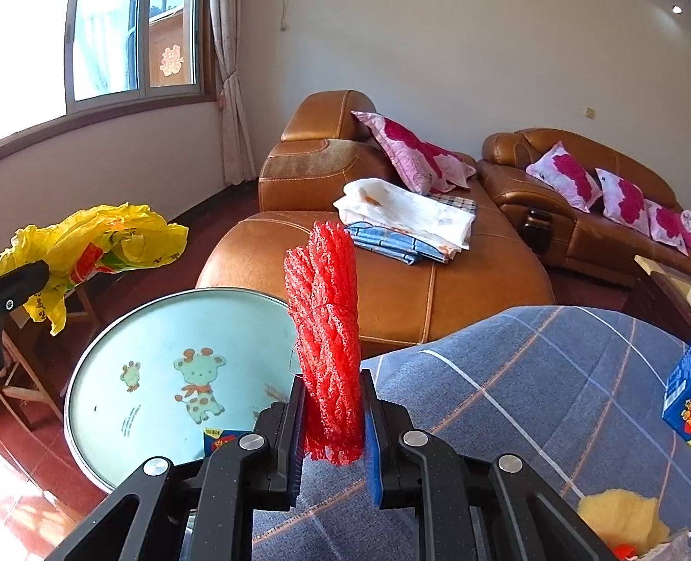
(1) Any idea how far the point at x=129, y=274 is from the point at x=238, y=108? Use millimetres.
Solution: 1485 mm
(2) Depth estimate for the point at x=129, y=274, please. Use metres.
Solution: 1.489 m
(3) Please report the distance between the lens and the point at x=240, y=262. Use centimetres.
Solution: 81.3 cm
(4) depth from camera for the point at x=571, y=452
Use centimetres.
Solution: 13.9 cm
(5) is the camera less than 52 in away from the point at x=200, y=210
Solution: no
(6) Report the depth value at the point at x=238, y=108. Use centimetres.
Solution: 208.5 cm
